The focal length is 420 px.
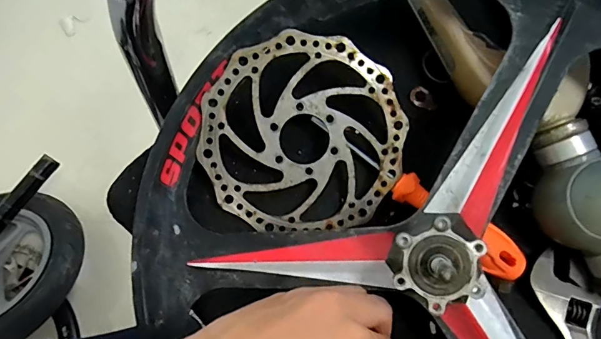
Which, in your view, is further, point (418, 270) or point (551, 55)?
point (551, 55)

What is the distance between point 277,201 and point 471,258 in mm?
142

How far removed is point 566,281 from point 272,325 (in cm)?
22.5

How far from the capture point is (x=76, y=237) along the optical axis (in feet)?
2.315

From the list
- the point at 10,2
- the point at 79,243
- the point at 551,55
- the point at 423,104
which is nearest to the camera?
the point at 551,55

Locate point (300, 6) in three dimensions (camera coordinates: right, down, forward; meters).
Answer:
(0.000, -0.116, 0.300)

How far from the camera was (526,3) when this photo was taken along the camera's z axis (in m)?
0.276

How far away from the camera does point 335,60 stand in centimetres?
30.9

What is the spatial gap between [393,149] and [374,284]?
0.101 m

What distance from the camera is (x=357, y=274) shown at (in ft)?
0.925

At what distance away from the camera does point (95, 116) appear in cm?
91.3

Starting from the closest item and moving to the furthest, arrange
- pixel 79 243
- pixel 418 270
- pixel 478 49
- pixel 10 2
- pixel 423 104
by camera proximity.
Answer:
pixel 418 270
pixel 478 49
pixel 423 104
pixel 79 243
pixel 10 2

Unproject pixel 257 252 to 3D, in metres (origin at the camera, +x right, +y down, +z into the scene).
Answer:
(-0.030, 0.058, 0.293)

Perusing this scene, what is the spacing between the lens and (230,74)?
0.304 meters

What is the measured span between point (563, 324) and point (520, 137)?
140 millimetres

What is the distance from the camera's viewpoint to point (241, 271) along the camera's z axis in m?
0.296

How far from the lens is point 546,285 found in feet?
0.997

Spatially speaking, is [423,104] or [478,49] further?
[423,104]

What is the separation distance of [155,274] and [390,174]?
19.0cm

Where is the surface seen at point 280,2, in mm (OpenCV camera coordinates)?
(-14, -118, 298)

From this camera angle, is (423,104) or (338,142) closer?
(338,142)

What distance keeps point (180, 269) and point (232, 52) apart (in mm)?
160

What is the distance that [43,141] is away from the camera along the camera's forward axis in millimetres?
889
